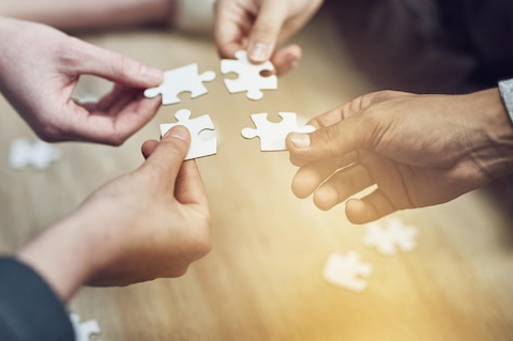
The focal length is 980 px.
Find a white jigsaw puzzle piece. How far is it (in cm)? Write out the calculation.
Location: (274, 130)
Edge pixels: (242, 134), (313, 126)
Apparent span = √((313 − 242)² + (134 − 126)²) = 71 px
Physical span ≈ 4.8 cm
Distance = focal length × physical span ÷ apparent span = 980 × 4.8 ÷ 71 = 66.3 cm
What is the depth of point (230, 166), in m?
0.80
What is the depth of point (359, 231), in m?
0.75
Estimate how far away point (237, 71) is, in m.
0.72
